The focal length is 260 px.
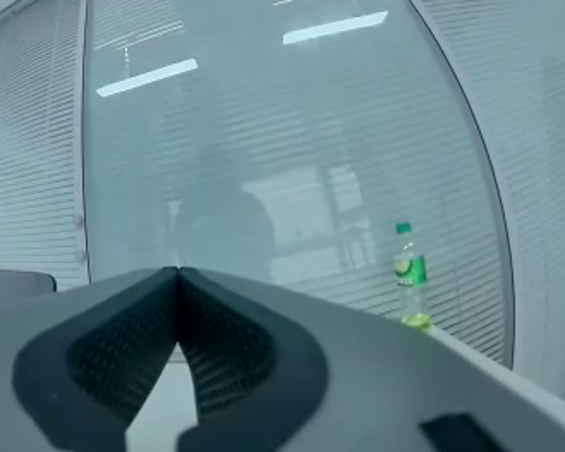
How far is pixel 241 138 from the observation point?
0.62m

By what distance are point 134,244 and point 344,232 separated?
0.51 m

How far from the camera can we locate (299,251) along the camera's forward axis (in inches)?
25.10

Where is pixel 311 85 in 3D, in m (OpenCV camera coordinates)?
(0.094, -0.350, 0.622)

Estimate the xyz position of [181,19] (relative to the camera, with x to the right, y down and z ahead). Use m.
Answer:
(-0.273, -0.630, 0.584)

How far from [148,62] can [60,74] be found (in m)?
0.38

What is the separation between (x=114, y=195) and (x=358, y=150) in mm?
641

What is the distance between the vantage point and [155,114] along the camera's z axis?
59.3 cm

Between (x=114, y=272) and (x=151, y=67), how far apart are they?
605mm

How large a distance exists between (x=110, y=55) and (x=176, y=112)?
345 mm

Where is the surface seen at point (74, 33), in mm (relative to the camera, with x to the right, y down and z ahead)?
(-738, -696, 560)

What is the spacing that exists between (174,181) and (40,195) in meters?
0.47

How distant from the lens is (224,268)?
0.63 metres

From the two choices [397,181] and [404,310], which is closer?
[404,310]

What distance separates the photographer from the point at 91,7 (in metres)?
0.55

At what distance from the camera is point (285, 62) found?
2.014ft

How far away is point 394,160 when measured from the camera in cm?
64.4

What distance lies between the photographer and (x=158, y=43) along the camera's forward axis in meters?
0.58

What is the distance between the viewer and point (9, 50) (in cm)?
52.8
